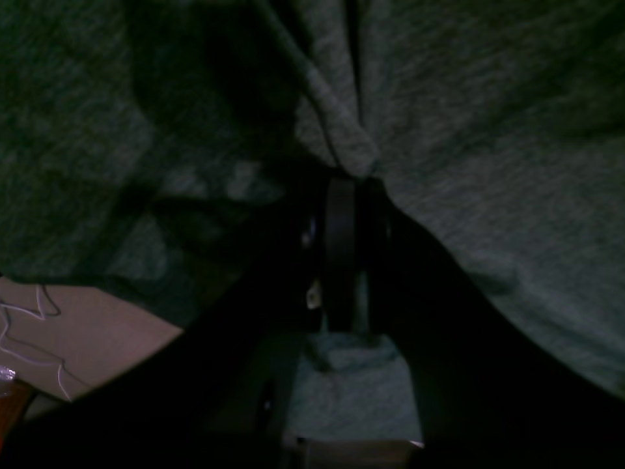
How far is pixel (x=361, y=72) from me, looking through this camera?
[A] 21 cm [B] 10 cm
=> [B] 10 cm
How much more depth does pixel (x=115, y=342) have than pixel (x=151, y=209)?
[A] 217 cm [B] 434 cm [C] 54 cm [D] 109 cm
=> [D] 109 cm
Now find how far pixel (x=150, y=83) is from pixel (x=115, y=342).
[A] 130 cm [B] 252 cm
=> [A] 130 cm
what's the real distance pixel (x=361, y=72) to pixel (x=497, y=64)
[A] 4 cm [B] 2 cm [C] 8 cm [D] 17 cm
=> [A] 4 cm
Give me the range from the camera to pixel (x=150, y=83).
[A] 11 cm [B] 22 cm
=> [A] 11 cm
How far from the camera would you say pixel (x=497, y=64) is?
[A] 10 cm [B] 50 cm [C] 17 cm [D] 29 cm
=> [A] 10 cm
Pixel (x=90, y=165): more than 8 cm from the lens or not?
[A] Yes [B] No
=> [A] Yes
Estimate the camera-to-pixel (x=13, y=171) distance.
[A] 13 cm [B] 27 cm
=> [A] 13 cm
